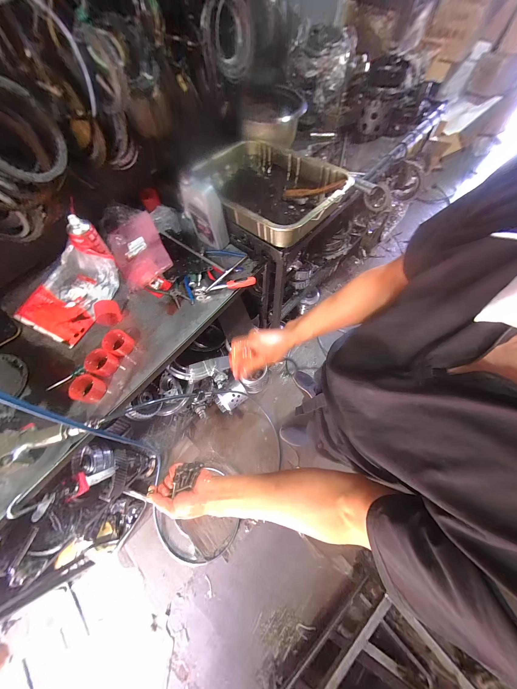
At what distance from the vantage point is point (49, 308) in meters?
0.746

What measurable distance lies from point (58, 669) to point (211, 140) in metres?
2.277

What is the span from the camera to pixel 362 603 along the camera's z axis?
3.367 ft

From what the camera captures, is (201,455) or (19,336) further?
(201,455)

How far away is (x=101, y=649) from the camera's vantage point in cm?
108.6

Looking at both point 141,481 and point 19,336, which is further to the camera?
point 141,481

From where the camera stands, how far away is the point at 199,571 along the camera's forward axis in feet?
3.478

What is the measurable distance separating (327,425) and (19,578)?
3.532 feet

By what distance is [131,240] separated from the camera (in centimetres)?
83.3

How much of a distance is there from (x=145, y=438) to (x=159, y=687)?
100.5 centimetres

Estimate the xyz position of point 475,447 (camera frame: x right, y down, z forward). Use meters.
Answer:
(0.175, 0.083, 0.186)

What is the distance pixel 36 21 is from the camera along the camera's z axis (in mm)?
468

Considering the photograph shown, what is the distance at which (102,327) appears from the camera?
71.3 cm

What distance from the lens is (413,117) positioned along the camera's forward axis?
98.7 cm

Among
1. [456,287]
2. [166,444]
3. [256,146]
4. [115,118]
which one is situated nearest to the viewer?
[456,287]

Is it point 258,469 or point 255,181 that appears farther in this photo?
point 258,469

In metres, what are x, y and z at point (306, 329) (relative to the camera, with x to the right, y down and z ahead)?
(0.099, -0.032, 0.483)

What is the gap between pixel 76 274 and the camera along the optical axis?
0.803 metres

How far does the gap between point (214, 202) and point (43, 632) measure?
1979 mm

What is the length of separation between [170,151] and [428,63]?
155.8 centimetres

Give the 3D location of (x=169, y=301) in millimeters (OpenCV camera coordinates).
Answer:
(-282, -137, 732)

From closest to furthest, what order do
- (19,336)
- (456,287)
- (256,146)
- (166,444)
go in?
(456,287)
(19,336)
(256,146)
(166,444)

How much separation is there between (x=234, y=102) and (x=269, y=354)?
0.888 meters
